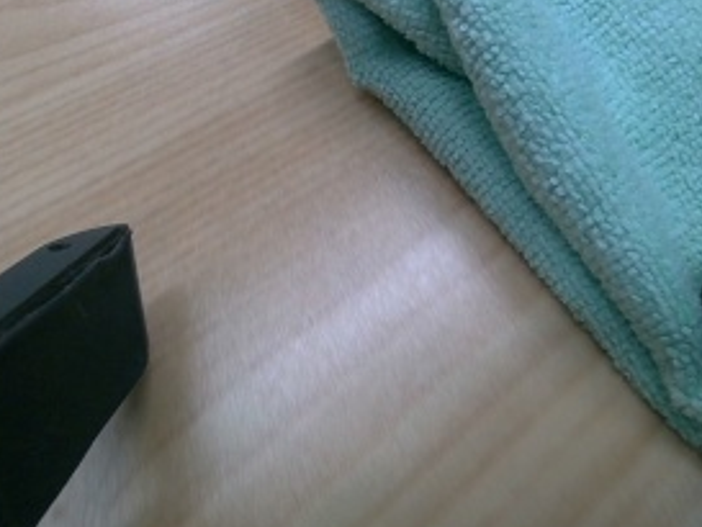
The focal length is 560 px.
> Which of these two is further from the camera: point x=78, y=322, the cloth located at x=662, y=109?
cloth located at x=662, y=109
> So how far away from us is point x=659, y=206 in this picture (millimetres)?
89
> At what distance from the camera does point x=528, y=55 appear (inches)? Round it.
3
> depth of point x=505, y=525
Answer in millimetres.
87
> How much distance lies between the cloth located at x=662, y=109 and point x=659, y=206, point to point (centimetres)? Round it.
2
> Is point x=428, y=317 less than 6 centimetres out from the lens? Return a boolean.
False
